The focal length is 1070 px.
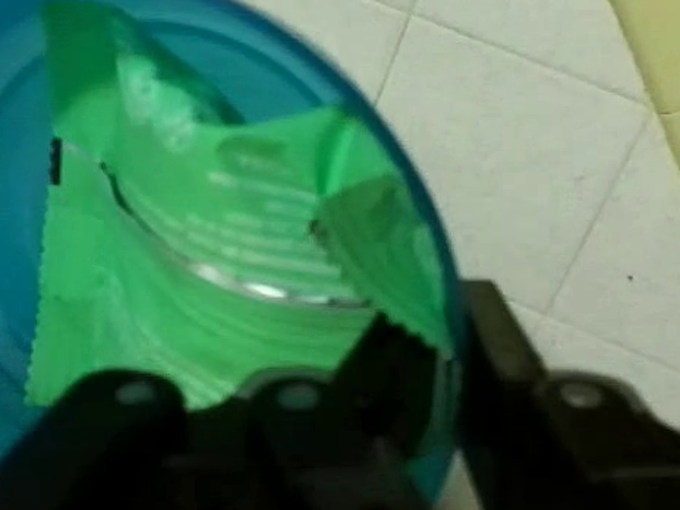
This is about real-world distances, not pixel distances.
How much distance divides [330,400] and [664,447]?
37 millimetres

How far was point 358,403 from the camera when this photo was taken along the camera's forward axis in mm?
129

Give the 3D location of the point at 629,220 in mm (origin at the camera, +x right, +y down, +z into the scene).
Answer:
(125, -15, 484)

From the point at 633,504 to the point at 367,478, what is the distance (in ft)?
0.08

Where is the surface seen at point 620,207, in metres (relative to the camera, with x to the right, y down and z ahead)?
(0.120, -0.021, 0.482)

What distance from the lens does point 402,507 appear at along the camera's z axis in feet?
0.33

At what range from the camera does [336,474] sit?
0.353 feet

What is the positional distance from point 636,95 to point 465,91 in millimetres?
70

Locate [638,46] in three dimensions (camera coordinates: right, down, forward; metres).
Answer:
(0.119, -0.085, 0.448)

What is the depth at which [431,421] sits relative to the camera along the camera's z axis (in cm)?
12.5

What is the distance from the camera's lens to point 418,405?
13.3 centimetres

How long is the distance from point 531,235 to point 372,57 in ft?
0.35

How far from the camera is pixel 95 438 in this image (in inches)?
4.46

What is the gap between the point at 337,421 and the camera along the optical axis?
0.405ft

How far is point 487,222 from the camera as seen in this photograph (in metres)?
0.50

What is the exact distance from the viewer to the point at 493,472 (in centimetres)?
14.3
